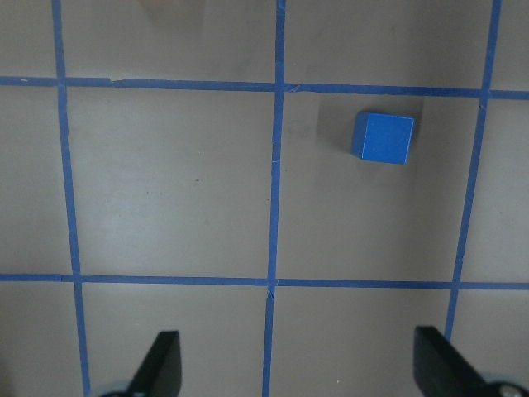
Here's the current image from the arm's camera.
To line the gripper up with the blue block in its own frame, it must move 96 millimetres up.
The axial distance from the jaws to the blue block is 256 millimetres.
Lining my fingers up with the blue block takes a sideways move of 110 millimetres right.
